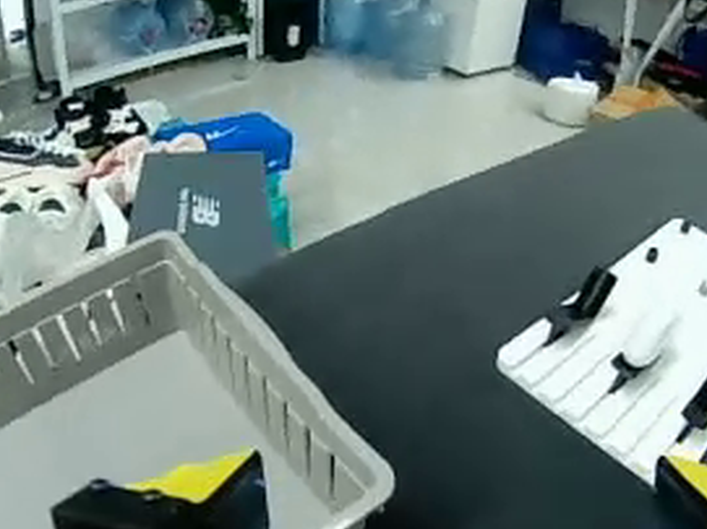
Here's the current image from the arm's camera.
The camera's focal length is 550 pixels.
Work out how far the point at 43,97 is from the camera's viewpoint. [m]

Roughly 2.79 metres.

Which has the lower depth value, the point at 643,300 or the point at 598,53?

The point at 643,300.

Please tell me the depth of the point at 405,353 as seen from the camera. [m]

Roughly 0.39 metres.

Need depth of the point at 515,501 from the camera. [m]

Roughly 0.29 metres.

what is distance between the point at 43,97 and the point at 643,300
[m]

Roughly 3.34 metres.

How much distance separates the camera from the point at 669,3? [m]

Roughly 2.49 metres.

